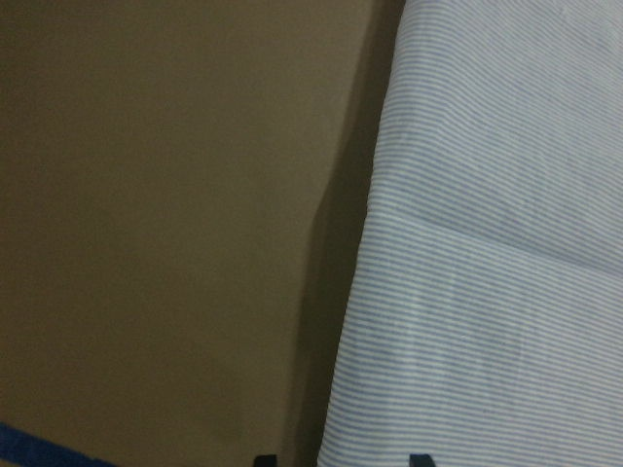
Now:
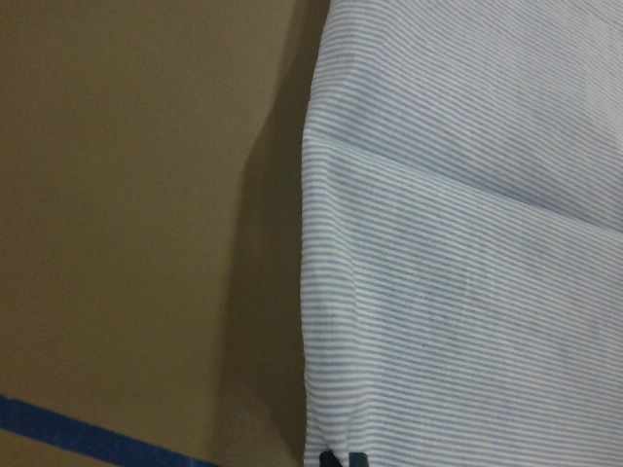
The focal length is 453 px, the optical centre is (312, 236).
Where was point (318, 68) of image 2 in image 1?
[383, 146]
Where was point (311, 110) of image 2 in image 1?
[375, 186]
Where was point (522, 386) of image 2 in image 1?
[573, 446]
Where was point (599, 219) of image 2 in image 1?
out of view
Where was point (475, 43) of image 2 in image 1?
[527, 113]
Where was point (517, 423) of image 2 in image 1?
out of view
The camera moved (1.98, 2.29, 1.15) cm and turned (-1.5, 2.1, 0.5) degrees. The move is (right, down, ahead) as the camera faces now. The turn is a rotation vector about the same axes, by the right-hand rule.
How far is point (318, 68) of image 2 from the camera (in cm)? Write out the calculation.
Match in image 1: (383, 146)
Lens distortion: small
Corrected for the turn = (383, 146) rotated by (1.5, -2.1, -0.5) degrees = (366, 134)
Disparity in y = 134 - 68 = 66 px
Pixels from centre = 134 - 236 = -102 px
Depth = (focal length * move down - pixels from centre * move ahead) / disparity = (453 * 2.29 - (-102) * 1.15) / 66 = (1037.37 - (-117.3)) / 66 = 1154.67 / 66 = 17.5 cm
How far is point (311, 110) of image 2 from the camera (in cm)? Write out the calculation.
Match in image 1: (375, 186)
Lens distortion: small
Corrected for the turn = (375, 186) rotated by (1.5, -2.1, -0.5) degrees = (358, 174)
Disparity in y = 174 - 110 = 64 px
Pixels from centre = 174 - 236 = -62 px
Depth = (focal length * move down - pixels from centre * move ahead) / disparity = (453 * 2.29 - (-62) * 1.15) / 64 = (1037.37 - (-71.3)) / 64 = 1108.67 / 64 = 17.3 cm
